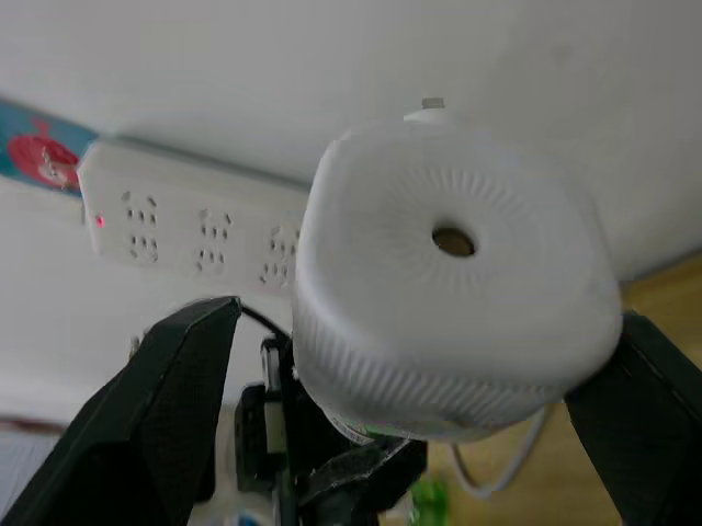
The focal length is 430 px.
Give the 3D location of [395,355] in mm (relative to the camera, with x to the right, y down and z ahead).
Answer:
(6, 13, 63)

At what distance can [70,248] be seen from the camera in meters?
0.327

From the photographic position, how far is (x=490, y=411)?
0.229ft

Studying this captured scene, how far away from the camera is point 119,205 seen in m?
0.243

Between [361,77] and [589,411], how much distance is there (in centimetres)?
18.3

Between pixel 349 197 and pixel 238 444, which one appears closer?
pixel 349 197

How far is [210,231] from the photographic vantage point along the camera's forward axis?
26.1 centimetres

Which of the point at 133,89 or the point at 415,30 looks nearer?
the point at 415,30

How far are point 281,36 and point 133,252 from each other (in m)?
0.160

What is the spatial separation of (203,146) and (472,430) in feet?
0.800

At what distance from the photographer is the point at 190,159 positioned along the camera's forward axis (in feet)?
0.819

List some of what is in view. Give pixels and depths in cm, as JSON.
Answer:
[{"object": "mosquito repellent heater", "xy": [450, 289], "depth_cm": 7.4}]

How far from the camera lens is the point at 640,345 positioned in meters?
0.069

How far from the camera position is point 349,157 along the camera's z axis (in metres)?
0.082

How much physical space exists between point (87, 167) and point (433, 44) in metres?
0.190

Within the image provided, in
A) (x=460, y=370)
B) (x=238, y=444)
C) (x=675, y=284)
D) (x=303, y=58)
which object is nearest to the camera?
(x=460, y=370)

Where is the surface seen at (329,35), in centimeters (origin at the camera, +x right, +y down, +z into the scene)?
(-1.0, -10.6, 19.4)

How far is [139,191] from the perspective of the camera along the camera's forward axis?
0.784 feet
